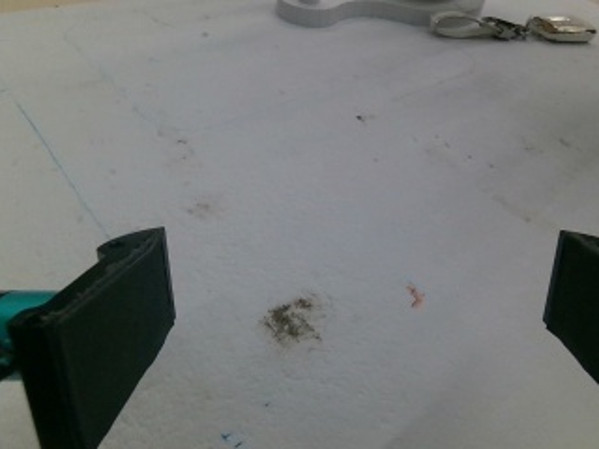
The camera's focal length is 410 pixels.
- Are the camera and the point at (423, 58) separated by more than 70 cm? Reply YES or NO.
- NO
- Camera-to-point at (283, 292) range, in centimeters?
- Approximately 17.4 cm
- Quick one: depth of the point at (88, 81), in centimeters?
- Approximately 26.9 cm
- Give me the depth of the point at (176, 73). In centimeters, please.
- Approximately 28.6 cm
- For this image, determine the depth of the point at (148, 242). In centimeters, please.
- Approximately 8.8 cm
